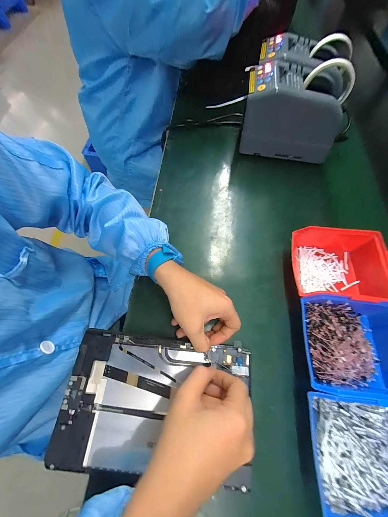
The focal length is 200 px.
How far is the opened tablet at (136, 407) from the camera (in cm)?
25.6
